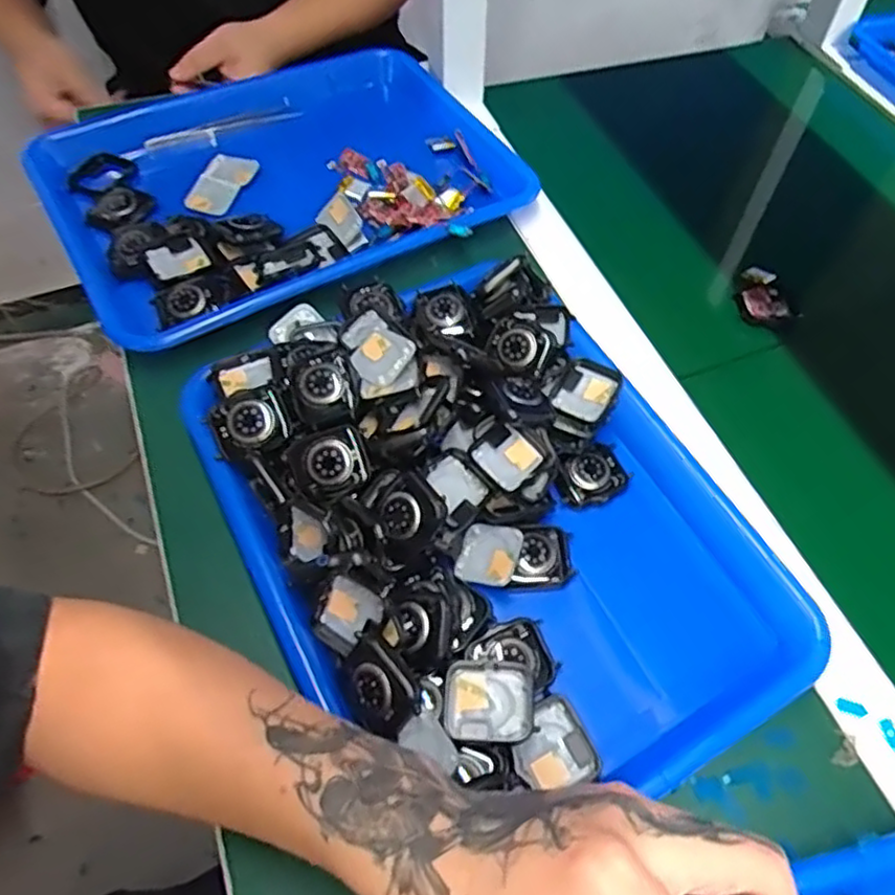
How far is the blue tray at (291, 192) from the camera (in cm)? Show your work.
Edge pixels: (72, 270), (470, 113)
Real size ~ 35.5 cm
Size in pixels = sqrt((470 - 72)**2 + (270 - 113)**2) = 428 px
Focal length ~ 690 px
Depth = focal length * real size / size in pixels = 690 * 35.5 / 428 = 57.2 cm
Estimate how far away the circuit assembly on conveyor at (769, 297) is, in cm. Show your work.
Edge pixels: (746, 267), (776, 328)
Real size ~ 5.2 cm
Size in pixels = sqrt((776 - 746)**2 + (328 - 267)**2) = 68 px
Depth = focal length * real size / size in pixels = 690 * 5.2 / 68 = 52.8 cm
